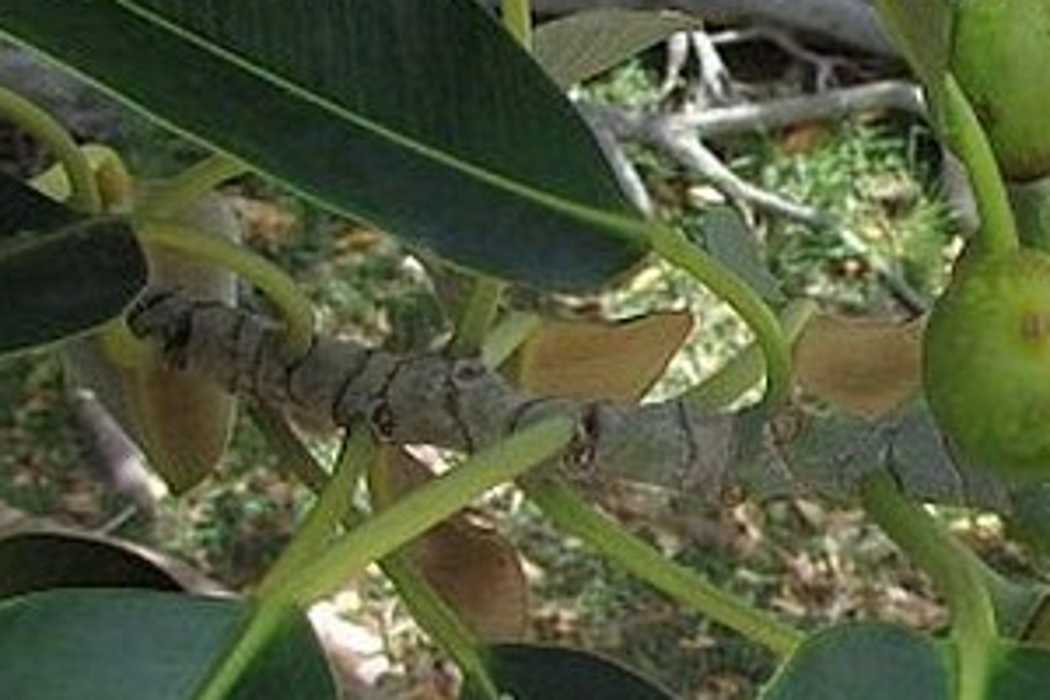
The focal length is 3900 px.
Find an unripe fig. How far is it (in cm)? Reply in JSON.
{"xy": [1023, 365], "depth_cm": 37.4}
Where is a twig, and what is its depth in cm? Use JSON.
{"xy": [596, 432], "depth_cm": 43.4}
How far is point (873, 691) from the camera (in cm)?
37.3
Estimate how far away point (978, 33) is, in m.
0.400
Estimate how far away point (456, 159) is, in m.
0.407
